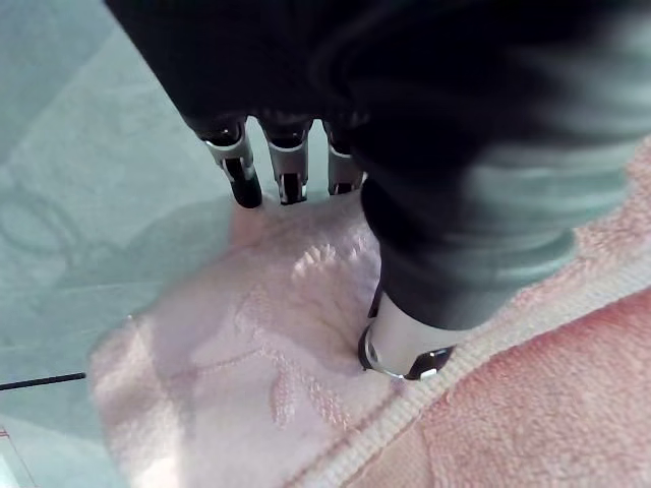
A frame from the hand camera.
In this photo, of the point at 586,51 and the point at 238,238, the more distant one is the point at 238,238.
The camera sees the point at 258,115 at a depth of 8.5 centimeters.
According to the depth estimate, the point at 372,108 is 6.1 centimeters from the camera.
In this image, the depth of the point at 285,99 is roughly 7.4 centimeters.
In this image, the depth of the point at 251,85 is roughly 7.2 centimeters.
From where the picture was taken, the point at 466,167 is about 5.4 centimeters away.
